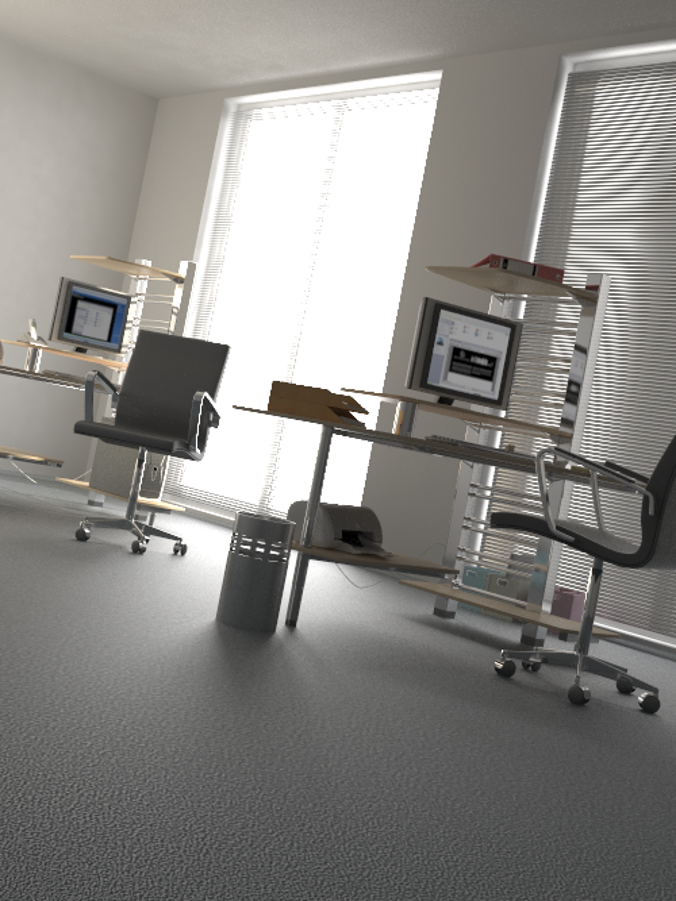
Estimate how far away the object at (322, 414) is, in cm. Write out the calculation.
Edge pixels: (267, 407), (363, 423)
Physical size ≈ 36.1 cm
Size in pixels = √((363 − 267)² + (423 − 407)²) = 97 px
Focal length ≈ 1200 px
Distance = focal length × physical size ÷ size in pixels = 1200 × 36.1 ÷ 97 = 446.6 cm
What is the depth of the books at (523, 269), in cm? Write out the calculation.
Edge pixels: (478, 261), (563, 278)
Physical size ≈ 36.7 cm
Size in pixels = √((563 − 478)² + (278 − 261)²) = 87 px
Distance = focal length × physical size ÷ size in pixels = 1200 × 36.7 ÷ 87 = 506.2 cm
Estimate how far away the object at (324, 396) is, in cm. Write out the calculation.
Edge pixels: (268, 406), (364, 408)
Physical size ≈ 35.7 cm
Size in pixels = √((364 − 268)² + (408 − 406)²) = 96 px
Distance = focal length × physical size ÷ size in pixels = 1200 × 35.7 ÷ 96 = 446.2 cm
